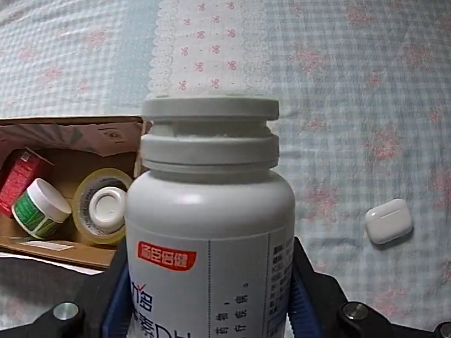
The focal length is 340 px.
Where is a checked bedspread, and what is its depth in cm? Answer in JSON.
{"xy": [345, 48], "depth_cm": 44.1}
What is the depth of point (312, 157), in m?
0.400
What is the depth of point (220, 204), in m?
0.082
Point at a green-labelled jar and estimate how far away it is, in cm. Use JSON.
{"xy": [40, 208], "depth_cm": 36.3}
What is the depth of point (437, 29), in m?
0.437
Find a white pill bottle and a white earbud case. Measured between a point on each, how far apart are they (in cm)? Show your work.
White pill bottle: pixel (207, 258), depth ≈ 8.1 cm
White earbud case: pixel (388, 220), depth ≈ 35.3 cm
Offset in the image plane ≈ 21.7 cm
Depth offset = 35.3 - 8.1 = 27.2 cm
Straight-line distance = √(offset in the image plane² + depth offset²) = √(21.7² + 27.2²) = 34.8 cm
